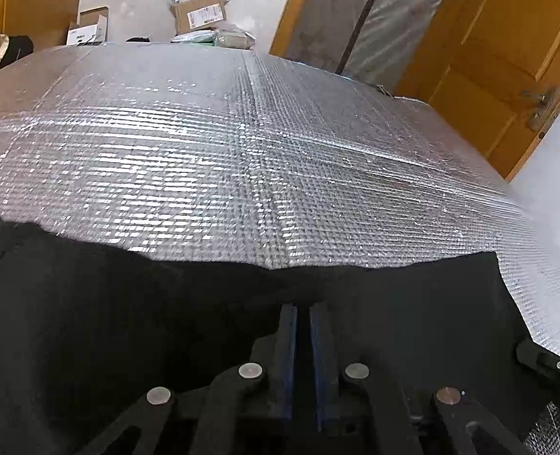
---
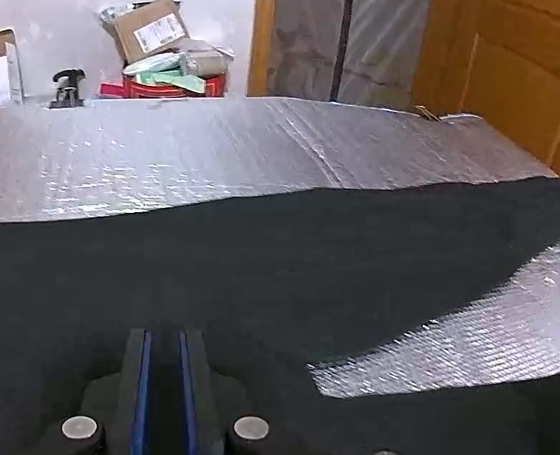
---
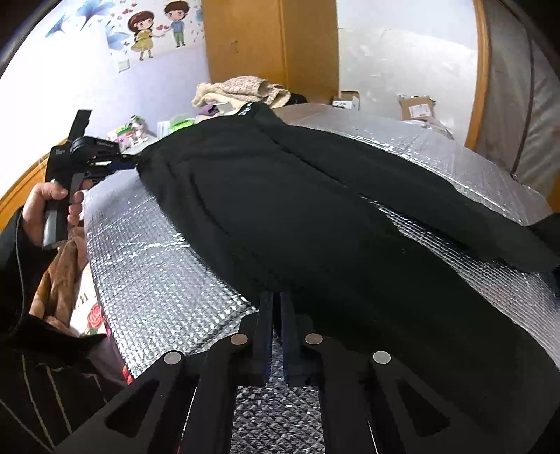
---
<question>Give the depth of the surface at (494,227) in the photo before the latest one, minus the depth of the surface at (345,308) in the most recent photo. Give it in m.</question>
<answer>0.302m.</answer>
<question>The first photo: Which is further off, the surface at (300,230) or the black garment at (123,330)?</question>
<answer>The surface at (300,230).</answer>
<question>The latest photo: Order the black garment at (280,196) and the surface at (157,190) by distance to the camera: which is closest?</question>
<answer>The black garment at (280,196).</answer>
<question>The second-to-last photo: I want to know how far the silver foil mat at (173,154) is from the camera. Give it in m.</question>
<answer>Approx. 0.444m.</answer>
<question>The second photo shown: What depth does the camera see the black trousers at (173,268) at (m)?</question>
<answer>Approx. 0.282m.</answer>
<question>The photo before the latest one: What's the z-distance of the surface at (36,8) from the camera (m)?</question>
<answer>Approx. 1.090m.</answer>
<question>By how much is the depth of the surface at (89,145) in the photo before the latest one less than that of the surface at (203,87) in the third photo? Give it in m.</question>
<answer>0.493m.</answer>
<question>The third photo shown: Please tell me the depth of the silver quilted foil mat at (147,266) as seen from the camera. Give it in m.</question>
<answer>Approx. 0.177m.</answer>
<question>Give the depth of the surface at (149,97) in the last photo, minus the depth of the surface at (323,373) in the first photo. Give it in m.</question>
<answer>1.049m.</answer>
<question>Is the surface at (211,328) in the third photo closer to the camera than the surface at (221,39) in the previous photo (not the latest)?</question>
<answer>Yes.</answer>
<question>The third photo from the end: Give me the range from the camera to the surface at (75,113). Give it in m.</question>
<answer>Approx. 0.212m.</answer>
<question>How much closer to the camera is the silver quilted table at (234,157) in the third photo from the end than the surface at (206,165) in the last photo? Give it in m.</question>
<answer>0.045m.</answer>
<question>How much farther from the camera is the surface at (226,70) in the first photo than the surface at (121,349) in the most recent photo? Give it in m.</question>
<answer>0.247m.</answer>
